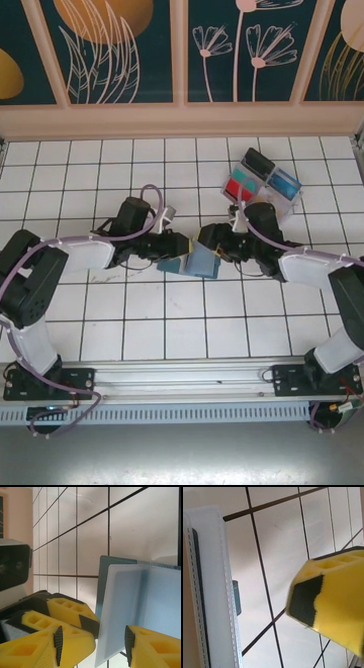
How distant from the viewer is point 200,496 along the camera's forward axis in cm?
16.8

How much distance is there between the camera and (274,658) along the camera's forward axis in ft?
0.817

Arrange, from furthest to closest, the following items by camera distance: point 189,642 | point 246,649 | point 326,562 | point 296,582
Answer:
point 246,649
point 326,562
point 296,582
point 189,642

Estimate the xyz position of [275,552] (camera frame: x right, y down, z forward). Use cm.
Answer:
(0.1, -2.3, 25.3)

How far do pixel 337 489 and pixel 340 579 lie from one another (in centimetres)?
32.7

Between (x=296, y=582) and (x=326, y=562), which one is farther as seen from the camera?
(x=326, y=562)

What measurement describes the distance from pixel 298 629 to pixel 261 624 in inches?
2.91

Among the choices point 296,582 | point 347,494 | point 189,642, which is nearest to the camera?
point 189,642

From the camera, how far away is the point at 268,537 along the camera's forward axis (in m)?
0.242

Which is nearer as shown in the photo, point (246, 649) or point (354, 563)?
point (354, 563)

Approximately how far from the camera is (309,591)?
11.9cm

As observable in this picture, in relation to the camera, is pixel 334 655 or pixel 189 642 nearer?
pixel 189 642

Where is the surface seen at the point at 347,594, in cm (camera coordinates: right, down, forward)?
(3.3, 0.8, 12.9)

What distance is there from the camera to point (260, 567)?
23.1 cm

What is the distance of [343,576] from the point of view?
0.417 feet

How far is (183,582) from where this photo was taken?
0.084m

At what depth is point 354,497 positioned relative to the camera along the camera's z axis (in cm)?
50.9

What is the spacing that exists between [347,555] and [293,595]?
4.4cm

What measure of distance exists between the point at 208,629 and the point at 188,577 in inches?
0.72

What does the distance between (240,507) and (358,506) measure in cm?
38.0

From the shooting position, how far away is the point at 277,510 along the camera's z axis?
0.839 feet

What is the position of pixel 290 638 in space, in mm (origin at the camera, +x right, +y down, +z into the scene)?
(17, 62, 279)
